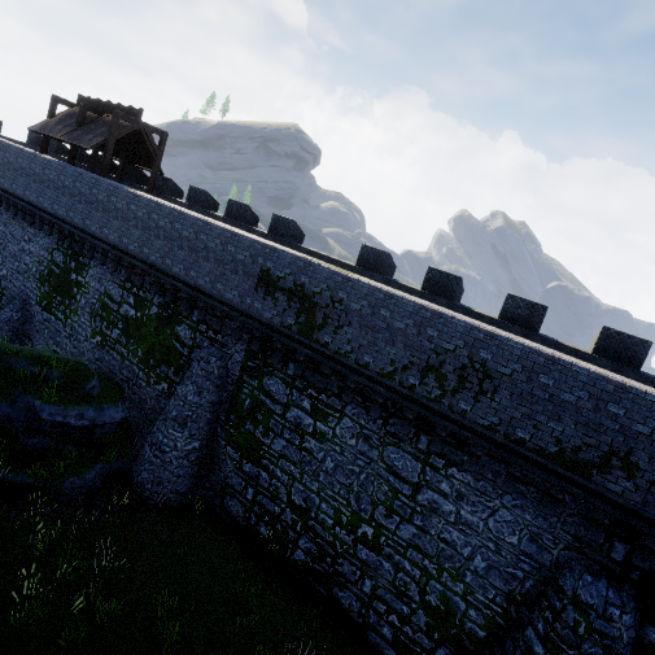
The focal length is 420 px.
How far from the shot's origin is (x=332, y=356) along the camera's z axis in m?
13.1

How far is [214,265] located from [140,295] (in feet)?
16.6

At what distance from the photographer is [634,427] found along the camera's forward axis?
372 inches

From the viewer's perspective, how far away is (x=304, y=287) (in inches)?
535

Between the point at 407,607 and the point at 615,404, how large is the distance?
8.37 m

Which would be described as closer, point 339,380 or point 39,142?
point 339,380

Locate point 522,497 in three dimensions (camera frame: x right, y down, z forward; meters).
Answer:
(5.06, 4.38, 11.16)

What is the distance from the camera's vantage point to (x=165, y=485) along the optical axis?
618 inches

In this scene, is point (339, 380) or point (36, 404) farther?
point (36, 404)

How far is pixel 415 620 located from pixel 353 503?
351cm

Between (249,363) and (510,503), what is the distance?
9346mm

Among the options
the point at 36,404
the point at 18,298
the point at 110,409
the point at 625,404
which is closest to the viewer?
the point at 625,404

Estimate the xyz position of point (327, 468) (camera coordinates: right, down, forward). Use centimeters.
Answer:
(1, 459, 1403)

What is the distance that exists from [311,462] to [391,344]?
5123 millimetres

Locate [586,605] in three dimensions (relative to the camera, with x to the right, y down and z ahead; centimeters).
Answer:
(589, 626, 994)

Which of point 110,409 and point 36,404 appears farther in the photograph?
point 110,409

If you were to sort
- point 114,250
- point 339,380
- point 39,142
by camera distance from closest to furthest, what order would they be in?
point 339,380 → point 114,250 → point 39,142

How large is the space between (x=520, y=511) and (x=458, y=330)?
4.94 meters

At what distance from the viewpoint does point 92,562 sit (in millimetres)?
12588

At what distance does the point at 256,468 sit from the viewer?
1553 centimetres

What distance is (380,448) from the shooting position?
13.1 metres

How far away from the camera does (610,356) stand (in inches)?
517

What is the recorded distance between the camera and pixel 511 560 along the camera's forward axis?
1139cm
